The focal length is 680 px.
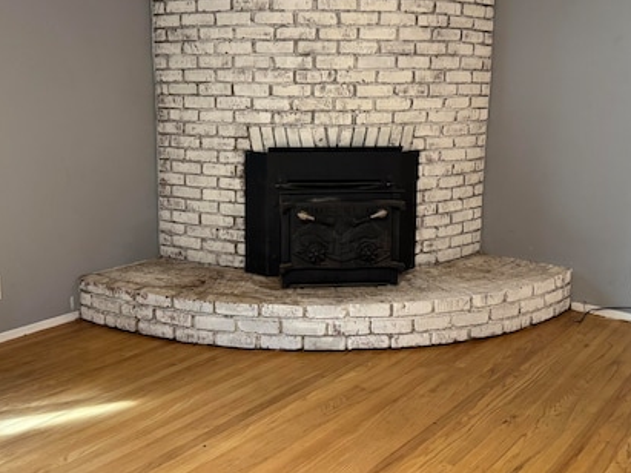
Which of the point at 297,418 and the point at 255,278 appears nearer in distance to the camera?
the point at 297,418

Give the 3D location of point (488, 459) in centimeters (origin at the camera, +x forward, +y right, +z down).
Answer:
(239, 59, 75)

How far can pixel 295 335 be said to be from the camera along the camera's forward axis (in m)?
3.31

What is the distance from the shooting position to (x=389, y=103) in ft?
12.3

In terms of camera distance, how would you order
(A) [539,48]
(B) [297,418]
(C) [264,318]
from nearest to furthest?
(B) [297,418] < (C) [264,318] < (A) [539,48]

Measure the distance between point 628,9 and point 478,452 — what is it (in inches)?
98.5

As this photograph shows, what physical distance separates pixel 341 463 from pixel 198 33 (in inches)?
96.1

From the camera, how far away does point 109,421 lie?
259 cm

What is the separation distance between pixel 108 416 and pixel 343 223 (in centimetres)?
151

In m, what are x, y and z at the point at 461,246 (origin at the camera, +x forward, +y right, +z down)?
(4.20, 0.88, 0.06)

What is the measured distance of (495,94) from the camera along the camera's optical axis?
4.12 meters

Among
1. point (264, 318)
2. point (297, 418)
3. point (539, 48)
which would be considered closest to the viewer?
point (297, 418)

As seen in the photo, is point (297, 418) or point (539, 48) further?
point (539, 48)

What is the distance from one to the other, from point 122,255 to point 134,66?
3.55 ft

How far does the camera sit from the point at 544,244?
4.09m

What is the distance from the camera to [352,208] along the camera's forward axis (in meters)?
3.54

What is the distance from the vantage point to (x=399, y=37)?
3681mm

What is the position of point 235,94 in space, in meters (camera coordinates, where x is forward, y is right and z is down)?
(3.71, -0.44, -0.78)

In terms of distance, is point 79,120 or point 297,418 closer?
point 297,418

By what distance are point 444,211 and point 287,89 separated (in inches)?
46.6

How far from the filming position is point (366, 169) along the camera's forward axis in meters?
3.74

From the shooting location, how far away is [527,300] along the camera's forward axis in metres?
3.66

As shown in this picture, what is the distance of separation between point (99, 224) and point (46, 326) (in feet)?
1.98
